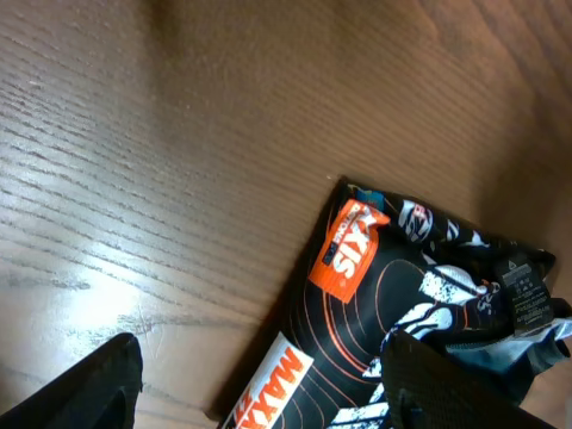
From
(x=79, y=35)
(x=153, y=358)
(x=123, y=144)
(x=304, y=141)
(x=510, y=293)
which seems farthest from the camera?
(x=510, y=293)

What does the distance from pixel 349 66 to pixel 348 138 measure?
3.5 cm

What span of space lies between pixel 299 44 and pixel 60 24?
0.096 metres

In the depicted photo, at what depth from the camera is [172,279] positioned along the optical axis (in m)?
0.200

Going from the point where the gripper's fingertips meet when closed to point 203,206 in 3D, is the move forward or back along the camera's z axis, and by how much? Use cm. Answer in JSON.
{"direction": "forward", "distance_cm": 9.4}

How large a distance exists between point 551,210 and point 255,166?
21.9cm

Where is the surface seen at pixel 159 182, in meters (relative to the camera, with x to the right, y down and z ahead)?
(-0.059, -0.015, 0.177)

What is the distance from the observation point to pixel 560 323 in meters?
0.255

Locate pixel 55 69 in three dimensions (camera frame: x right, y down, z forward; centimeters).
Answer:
(-8.9, -5.6, 14.4)

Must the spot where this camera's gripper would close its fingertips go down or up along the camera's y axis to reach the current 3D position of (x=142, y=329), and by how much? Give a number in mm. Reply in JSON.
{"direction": "down", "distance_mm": 29}

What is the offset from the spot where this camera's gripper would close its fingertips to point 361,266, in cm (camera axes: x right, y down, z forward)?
(4.4, -0.8, 9.9)

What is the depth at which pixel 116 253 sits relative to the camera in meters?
0.184

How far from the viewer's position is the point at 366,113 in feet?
0.650

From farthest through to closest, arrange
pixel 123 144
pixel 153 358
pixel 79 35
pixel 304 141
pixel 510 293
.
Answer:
1. pixel 510 293
2. pixel 153 358
3. pixel 304 141
4. pixel 123 144
5. pixel 79 35

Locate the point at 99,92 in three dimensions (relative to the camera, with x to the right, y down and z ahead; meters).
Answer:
(-0.076, -0.050, 0.152)

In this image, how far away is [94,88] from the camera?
151mm

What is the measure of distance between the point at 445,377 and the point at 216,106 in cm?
14.0

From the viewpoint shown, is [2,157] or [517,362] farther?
[517,362]

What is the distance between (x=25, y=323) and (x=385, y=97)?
212 mm

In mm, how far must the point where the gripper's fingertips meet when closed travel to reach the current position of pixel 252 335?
147

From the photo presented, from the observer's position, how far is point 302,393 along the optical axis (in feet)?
0.667

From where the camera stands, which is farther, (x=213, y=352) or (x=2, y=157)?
(x=213, y=352)

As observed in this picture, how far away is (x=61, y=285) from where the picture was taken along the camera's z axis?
181mm

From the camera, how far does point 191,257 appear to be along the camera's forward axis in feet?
0.651

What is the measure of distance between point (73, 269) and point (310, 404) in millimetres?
140

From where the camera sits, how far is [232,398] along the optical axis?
0.254 m

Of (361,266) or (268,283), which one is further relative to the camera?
(268,283)
